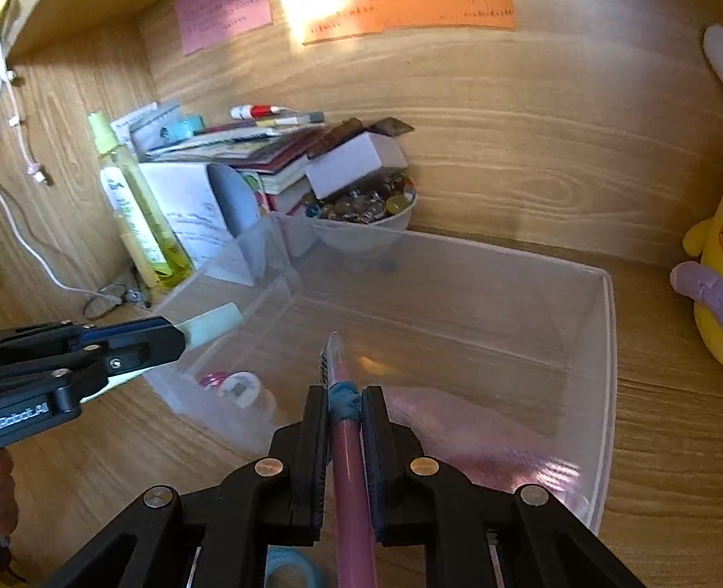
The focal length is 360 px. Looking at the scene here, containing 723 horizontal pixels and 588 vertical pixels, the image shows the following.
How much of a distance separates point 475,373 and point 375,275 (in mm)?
102

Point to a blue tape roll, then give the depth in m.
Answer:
[289, 586], 0.133 m

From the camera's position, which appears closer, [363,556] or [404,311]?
[363,556]

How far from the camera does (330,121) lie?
1.137ft

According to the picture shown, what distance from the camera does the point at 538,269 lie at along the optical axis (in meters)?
0.196

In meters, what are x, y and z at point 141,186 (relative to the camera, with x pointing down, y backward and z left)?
(-0.109, -0.292, 0.214)

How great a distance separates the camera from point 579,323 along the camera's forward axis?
19.9 centimetres

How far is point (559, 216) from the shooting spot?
12.02 inches

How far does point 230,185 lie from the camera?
0.278m

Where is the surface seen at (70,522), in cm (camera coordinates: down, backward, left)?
(16.4, -15.2, 20.9)

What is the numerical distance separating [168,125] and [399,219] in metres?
0.326

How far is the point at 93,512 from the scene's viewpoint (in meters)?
0.161

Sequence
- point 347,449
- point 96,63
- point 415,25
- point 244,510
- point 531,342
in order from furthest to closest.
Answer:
point 96,63 → point 415,25 → point 531,342 → point 347,449 → point 244,510

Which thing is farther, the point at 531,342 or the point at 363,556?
the point at 531,342

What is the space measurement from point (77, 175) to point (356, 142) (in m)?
0.352

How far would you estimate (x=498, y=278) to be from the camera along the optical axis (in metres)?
0.216

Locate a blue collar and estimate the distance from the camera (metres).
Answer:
[345,402], 0.114 metres

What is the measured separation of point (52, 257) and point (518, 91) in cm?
53.2

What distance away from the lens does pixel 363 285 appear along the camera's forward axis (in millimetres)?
279
